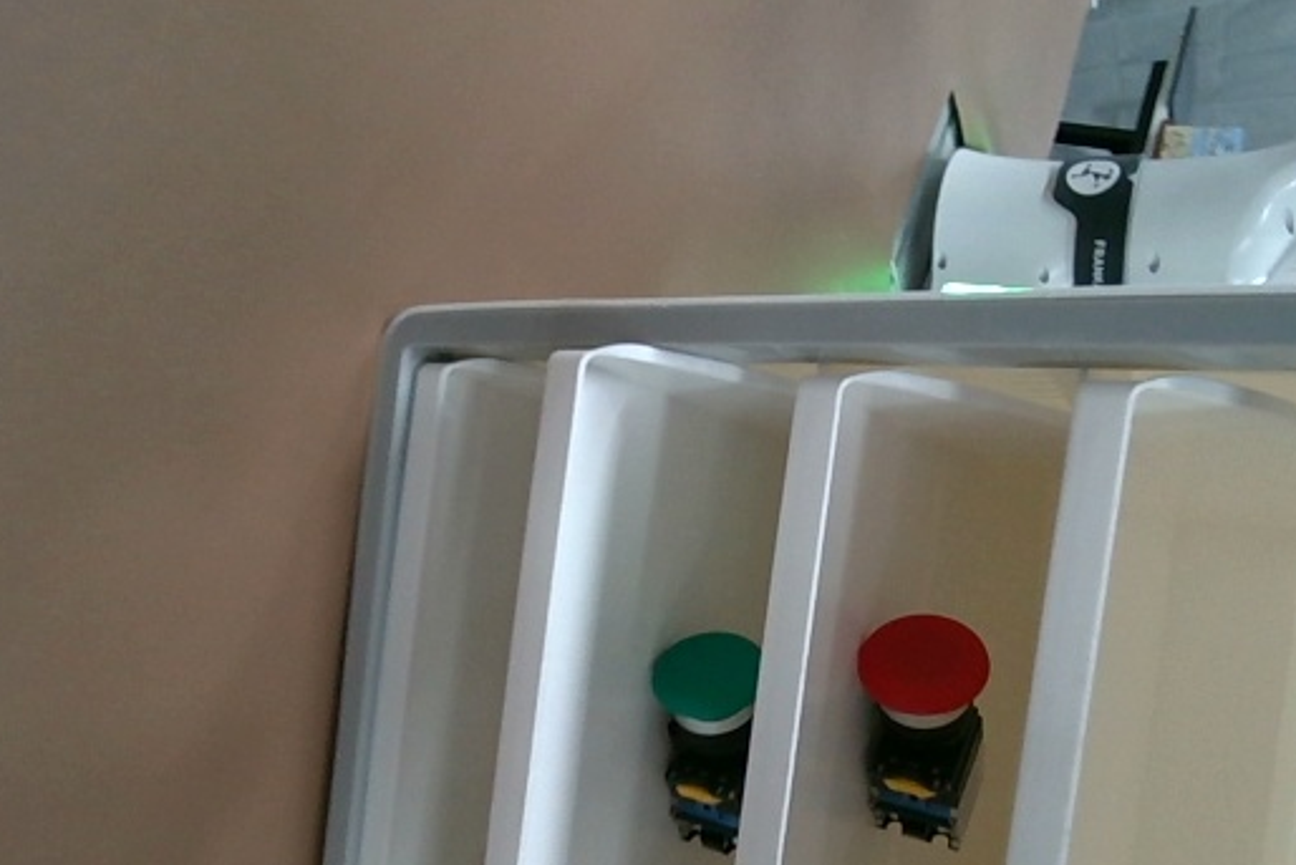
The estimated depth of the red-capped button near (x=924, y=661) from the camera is 29 cm.
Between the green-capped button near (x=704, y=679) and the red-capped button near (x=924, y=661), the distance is 7 cm.
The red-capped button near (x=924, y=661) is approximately 4 cm in width.
